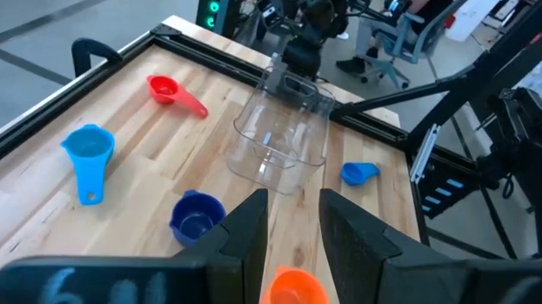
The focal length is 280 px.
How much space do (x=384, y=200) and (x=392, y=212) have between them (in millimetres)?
31

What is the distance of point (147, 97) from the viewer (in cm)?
58.7

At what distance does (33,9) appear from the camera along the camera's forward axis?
2000 mm

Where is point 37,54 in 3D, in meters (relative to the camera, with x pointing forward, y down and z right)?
(1.735, -0.608, -1.448)

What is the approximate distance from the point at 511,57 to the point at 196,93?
659 millimetres

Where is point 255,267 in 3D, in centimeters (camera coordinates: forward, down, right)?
(7.4, 3.1, -0.4)

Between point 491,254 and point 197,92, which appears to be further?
point 491,254

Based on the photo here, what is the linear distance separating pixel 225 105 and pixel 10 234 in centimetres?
43.1

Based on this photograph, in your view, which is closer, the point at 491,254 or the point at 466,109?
the point at 491,254

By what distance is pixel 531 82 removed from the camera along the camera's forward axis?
2.765m

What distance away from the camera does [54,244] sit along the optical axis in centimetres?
36.0

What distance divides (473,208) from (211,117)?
234.5 cm

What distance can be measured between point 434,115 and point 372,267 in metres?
0.731

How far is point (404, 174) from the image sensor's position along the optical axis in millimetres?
707

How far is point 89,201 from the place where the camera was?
1.283 feet

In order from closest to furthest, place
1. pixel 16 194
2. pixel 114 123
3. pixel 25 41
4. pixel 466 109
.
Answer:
pixel 16 194
pixel 114 123
pixel 25 41
pixel 466 109

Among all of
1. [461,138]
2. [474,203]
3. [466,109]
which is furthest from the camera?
[466,109]

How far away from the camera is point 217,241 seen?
64 millimetres

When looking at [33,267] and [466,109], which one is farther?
[466,109]

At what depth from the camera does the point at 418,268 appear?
0.048m

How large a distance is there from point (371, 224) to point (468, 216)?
2.485 metres

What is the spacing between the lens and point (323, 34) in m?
0.592

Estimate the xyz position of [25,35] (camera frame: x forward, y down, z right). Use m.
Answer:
(1.810, -0.757, -1.587)
